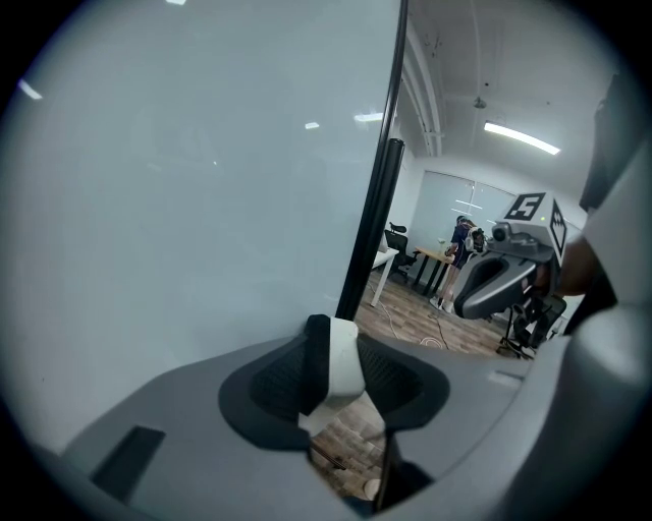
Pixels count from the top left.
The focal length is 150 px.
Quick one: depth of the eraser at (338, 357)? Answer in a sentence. The distance between the lens and the eraser at (338, 357) is 3.5 inches.
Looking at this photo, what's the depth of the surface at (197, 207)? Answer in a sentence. The distance from the camera to the surface at (197, 207) is 1.8 inches.
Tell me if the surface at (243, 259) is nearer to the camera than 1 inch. No
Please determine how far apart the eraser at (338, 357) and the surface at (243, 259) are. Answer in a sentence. A string stretched from the eraser at (338, 357) to the surface at (243, 259) would measure 3.2 inches.
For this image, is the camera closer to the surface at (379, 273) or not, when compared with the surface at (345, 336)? No
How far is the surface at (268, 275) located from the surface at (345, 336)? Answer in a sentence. In the real scene, the surface at (268, 275) and the surface at (345, 336) are separated by 2.6 inches, point to point.
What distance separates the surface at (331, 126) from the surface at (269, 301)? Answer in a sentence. The distance separating the surface at (331, 126) and the surface at (269, 301) is roughly 4.7 inches.
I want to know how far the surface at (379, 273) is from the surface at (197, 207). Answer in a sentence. Between the surface at (379, 273) and the surface at (197, 207), the distance is 119.6 inches.
